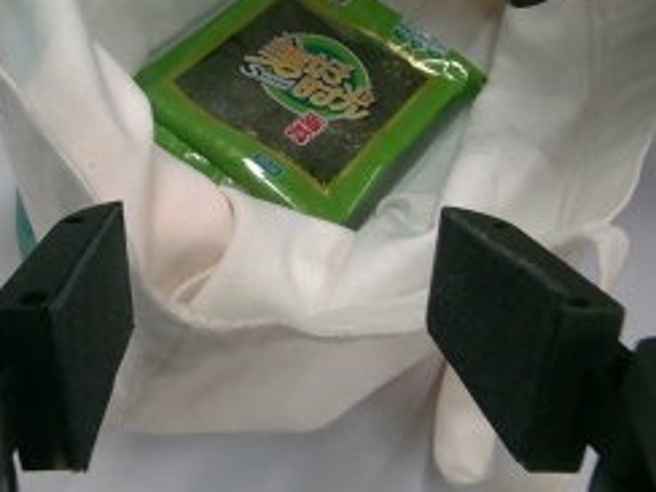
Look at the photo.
- Next: the spot at [568, 307] or the spot at [302, 369], which is closer to the camera? Format: JSON
- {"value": "spot at [568, 307]"}
- Which is the more faraway one, the spot at [471, 332] or the bag at pixel [278, 332]? Format: JSON
- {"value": "bag at pixel [278, 332]"}
- Camera-to-spot at [528, 14] range, in centimetres? A rough figure will do. Format: JSON
- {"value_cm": 30}
- Estimate how far from the lens the spot at [98, 313] is. (Unit: centimetres) A rough figure will do. Format: JSON
- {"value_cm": 9}
